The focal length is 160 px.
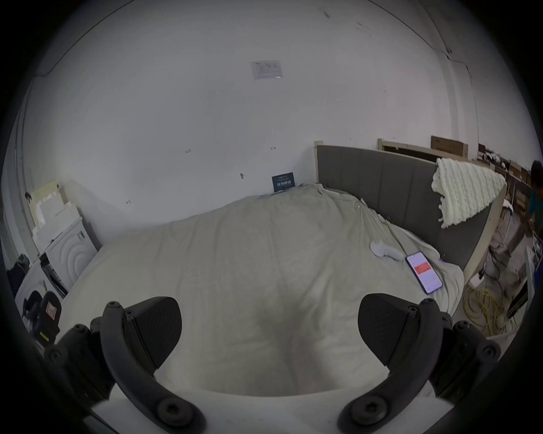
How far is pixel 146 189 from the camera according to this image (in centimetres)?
98.7

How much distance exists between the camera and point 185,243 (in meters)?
0.755

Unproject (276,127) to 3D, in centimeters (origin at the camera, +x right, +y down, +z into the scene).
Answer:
(3.4, -66.6, 107.2)

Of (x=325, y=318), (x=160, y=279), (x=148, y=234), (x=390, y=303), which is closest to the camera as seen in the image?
(x=390, y=303)

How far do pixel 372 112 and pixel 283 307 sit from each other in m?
1.787

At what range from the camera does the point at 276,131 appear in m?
1.086

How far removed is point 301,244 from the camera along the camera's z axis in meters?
0.610

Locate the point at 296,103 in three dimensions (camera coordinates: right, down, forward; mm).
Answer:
(186, -872, 1018)

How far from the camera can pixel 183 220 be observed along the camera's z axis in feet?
3.501

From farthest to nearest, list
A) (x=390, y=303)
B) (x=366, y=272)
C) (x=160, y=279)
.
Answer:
(x=160, y=279)
(x=366, y=272)
(x=390, y=303)

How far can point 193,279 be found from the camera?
1.733 feet

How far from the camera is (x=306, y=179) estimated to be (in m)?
1.309

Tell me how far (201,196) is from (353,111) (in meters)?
1.511

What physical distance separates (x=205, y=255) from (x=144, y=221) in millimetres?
894

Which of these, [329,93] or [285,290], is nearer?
[285,290]

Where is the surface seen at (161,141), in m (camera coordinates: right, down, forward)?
(-0.786, -0.543, 0.891)

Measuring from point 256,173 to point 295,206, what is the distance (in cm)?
46.7

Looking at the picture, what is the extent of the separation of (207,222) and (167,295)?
55.1 cm

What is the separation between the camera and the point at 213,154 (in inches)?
41.02

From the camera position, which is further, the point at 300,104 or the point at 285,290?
the point at 300,104

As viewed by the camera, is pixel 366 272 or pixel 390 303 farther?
pixel 366 272

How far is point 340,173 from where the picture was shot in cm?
90.7

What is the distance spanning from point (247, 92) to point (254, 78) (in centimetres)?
12.7
